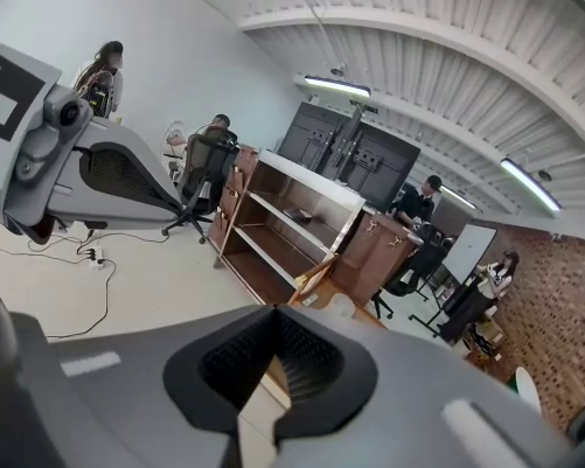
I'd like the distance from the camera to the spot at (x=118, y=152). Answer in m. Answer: It's roughly 0.10 m from the lens.
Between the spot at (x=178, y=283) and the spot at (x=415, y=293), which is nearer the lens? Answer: The spot at (x=178, y=283) is in front.
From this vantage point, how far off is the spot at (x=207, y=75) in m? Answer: It's about 1.87 m away.
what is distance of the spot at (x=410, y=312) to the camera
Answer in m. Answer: Its depth is about 2.46 m.
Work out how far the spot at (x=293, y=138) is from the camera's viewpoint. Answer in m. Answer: 1.61 m or so.
